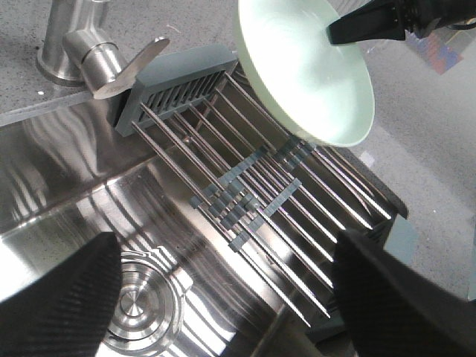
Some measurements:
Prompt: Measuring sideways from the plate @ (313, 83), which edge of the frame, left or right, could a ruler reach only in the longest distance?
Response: Left.

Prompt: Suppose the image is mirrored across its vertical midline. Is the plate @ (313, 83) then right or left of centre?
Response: Left.

